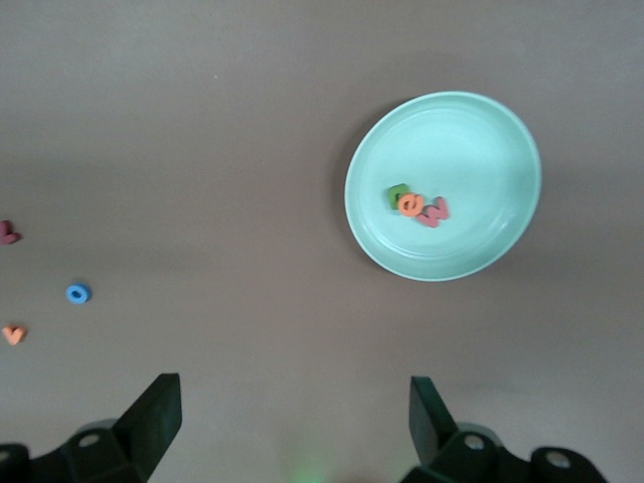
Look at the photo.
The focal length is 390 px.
Checking: how far is the surface at column 361, row 260 from my camera right now? Round it. -> 45 cm
Guess how far the green plate at column 473, row 141 is from the lens. Round it. -> 39 cm
What's the distance between the surface at column 396, row 127 and the green plate at column 473, row 141? Round it. -> 8 cm
I'd like the distance from the camera to the surface at column 320, row 54. Round it. -> 37 cm
Pick the nearer of the surface at column 252, row 367 and the surface at column 200, row 91. -> The surface at column 200, row 91
Taking 82 cm as the threshold, is the surface at column 567, row 175 beyond it from the camera? -> No
Depth of the surface at column 579, row 55 from the viewer? Round it. -> 37 cm
depth from camera for the surface at column 396, row 127
Round it. -> 39 cm
